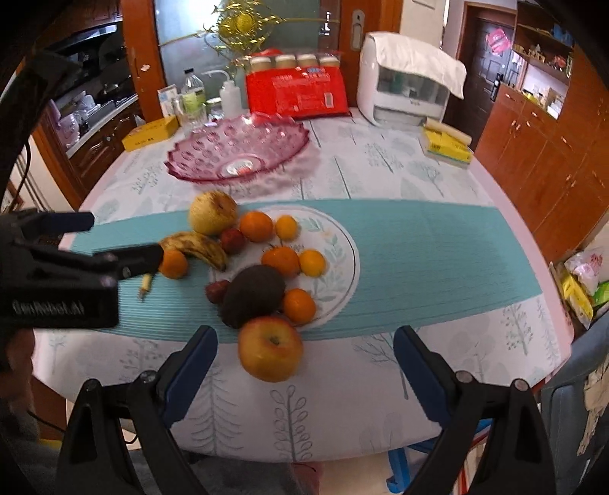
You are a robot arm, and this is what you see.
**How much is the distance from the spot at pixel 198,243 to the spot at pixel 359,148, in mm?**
415 mm

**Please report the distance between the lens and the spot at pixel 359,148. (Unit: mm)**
491 mm

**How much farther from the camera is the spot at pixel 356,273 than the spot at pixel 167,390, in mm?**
237 mm

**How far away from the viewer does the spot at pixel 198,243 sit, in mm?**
291 mm

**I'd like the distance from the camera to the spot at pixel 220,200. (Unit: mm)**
299 mm

